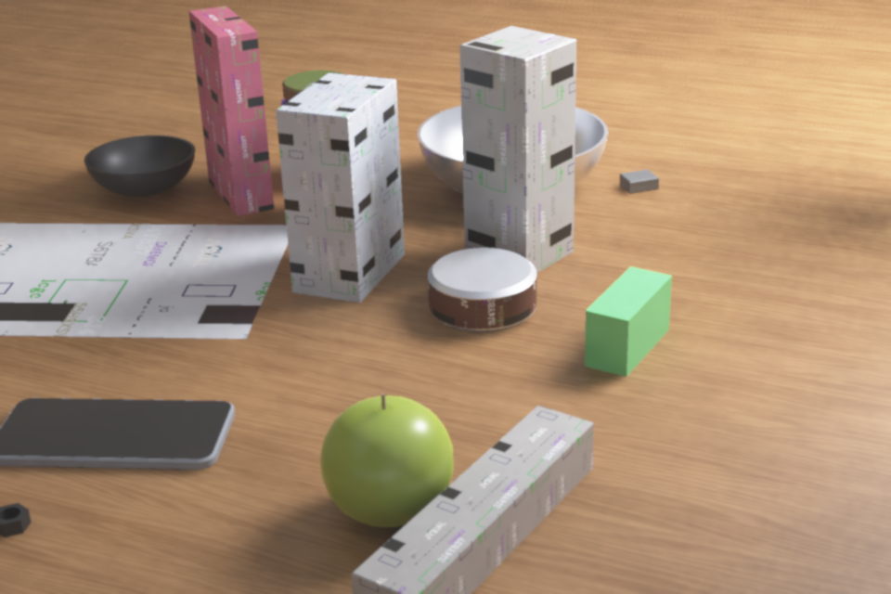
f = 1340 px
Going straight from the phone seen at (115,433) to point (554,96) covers 43 centimeters.
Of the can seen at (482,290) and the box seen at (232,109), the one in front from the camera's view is the can.
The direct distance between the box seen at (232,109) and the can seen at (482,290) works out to 32 centimeters.
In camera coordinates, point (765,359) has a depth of 98 centimeters.
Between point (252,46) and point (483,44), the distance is 23 centimeters.
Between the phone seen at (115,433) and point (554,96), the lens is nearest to the phone seen at (115,433).
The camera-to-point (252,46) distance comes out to 118 centimeters.
